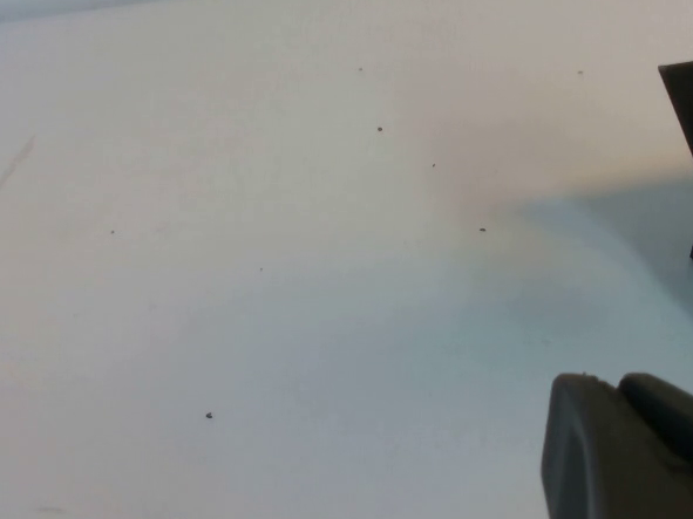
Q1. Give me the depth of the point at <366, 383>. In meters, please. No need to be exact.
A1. It's 0.32 m away.

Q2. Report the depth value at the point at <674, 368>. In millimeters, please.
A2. 304 mm.

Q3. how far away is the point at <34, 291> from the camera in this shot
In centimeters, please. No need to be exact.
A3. 41 cm, roughly.

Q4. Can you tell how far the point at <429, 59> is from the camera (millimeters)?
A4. I'd estimate 551 mm.

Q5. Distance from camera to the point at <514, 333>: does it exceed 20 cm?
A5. yes

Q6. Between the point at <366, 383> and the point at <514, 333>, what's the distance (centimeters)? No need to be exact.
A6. About 7 cm, straight-line.

